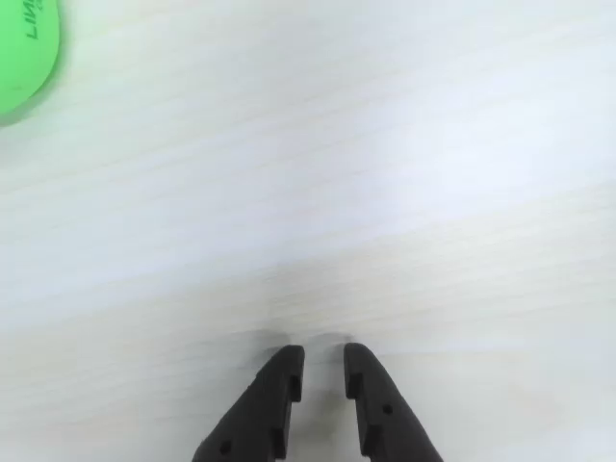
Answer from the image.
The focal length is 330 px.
Pixel (68, 43) is at a depth of 5.5 inches.
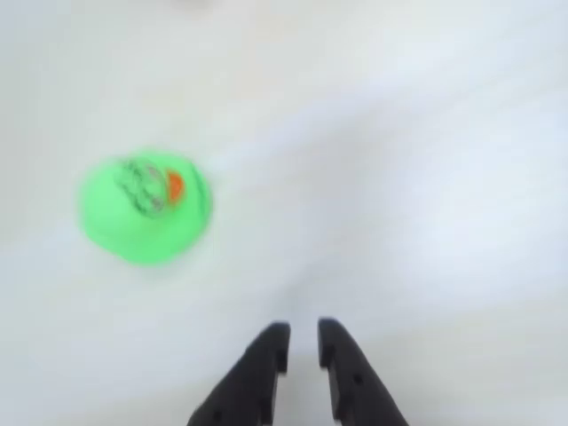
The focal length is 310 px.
Pixel (145, 274) is at a depth of 6.9 inches.
